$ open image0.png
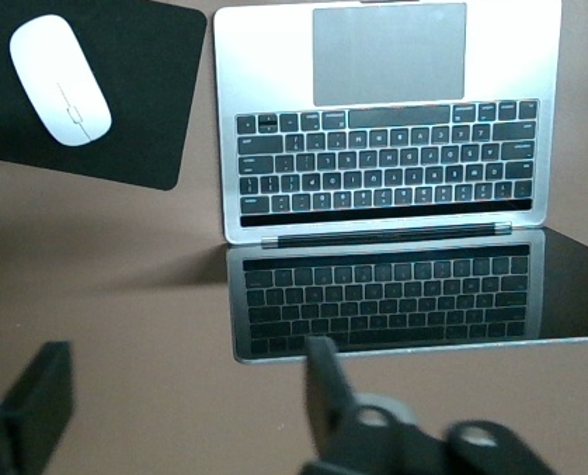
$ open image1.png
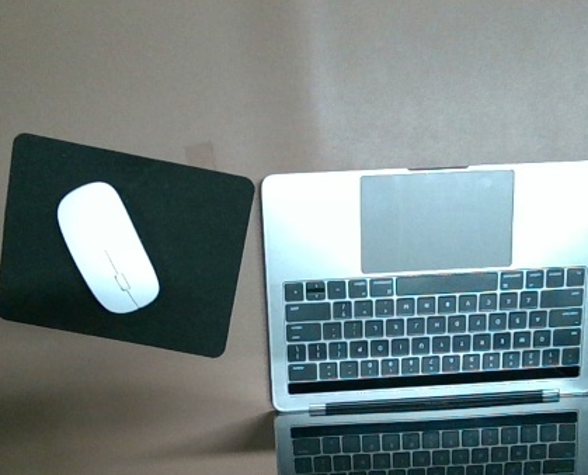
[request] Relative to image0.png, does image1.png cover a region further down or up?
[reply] Up.
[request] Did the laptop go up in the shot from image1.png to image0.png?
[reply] Yes.
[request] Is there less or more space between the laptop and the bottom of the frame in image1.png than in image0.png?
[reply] Less.
